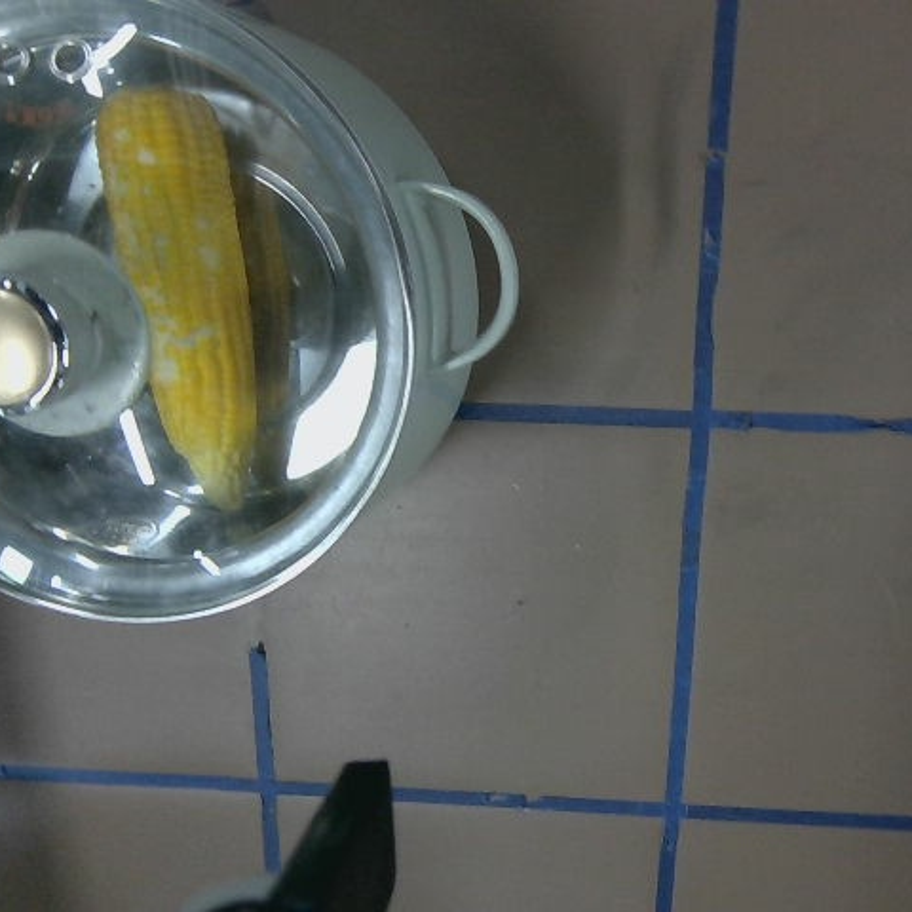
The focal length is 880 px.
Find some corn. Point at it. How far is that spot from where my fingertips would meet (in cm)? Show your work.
Where the fingertips would meet: pixel (654, 774), depth ~ 16.0 cm
Corn: pixel (160, 143), depth ~ 34.7 cm
Forward = object depth - fingertip depth = 34.7 - 16.0 = 18.7 cm
Right of the fingertips ~ -18.0 cm
Down from the fingertips ~ -18.1 cm
Distance = sqrt(forward**2 + right**2 + down**2) = sqrt(18.7**2 + (-18.0)**2 + (-18.1)**2) = 31.6 cm
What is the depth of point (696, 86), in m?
0.418
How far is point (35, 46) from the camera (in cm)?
32.2
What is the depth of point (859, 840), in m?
0.516
